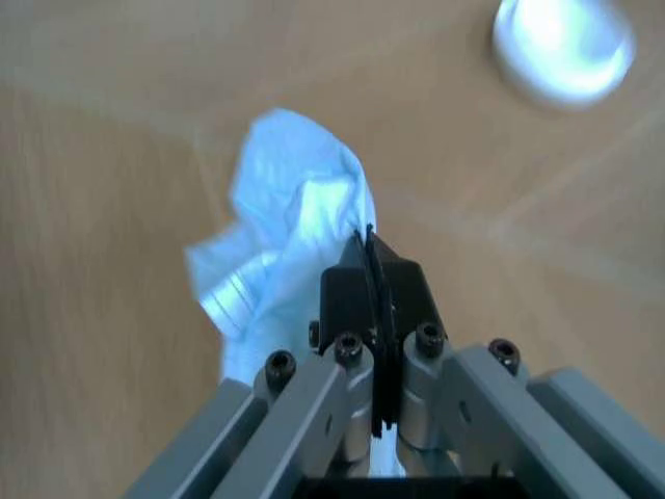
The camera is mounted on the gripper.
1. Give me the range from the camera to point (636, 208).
~21.7 centimeters
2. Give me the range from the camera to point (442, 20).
~29.1 centimeters
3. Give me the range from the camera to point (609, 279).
~19.8 centimeters
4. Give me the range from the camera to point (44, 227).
~21.2 centimeters
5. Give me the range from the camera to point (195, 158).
~23.2 centimeters
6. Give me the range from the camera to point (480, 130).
~24.2 centimeters
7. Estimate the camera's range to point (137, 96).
~25.6 centimeters
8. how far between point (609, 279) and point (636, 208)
~5.2 centimeters
